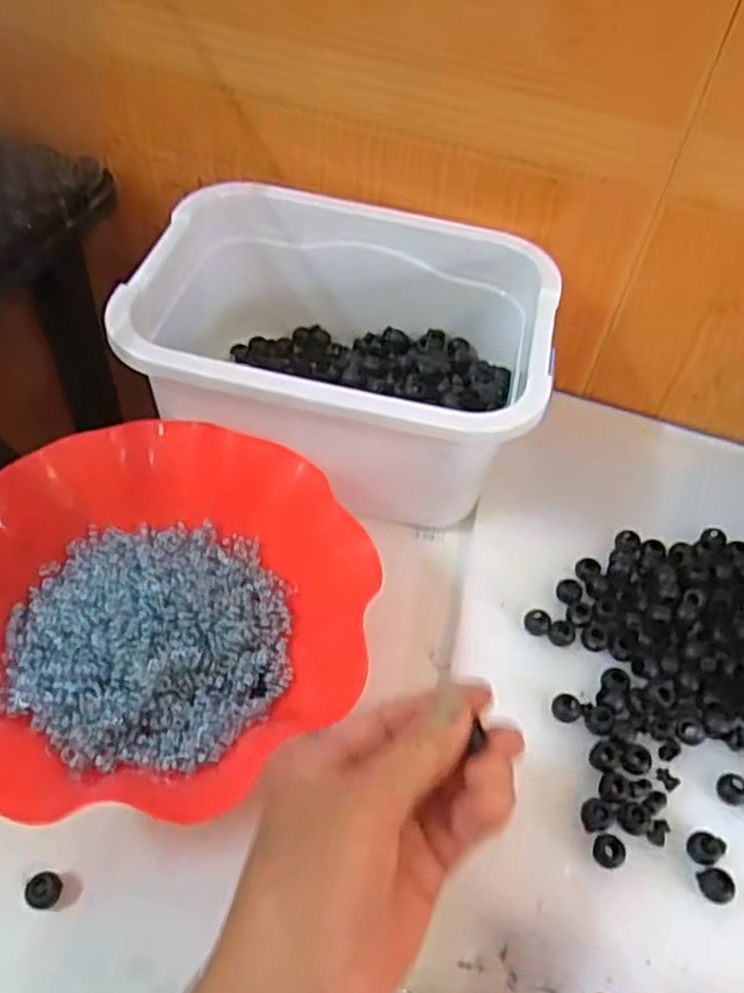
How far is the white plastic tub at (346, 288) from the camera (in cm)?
51.0
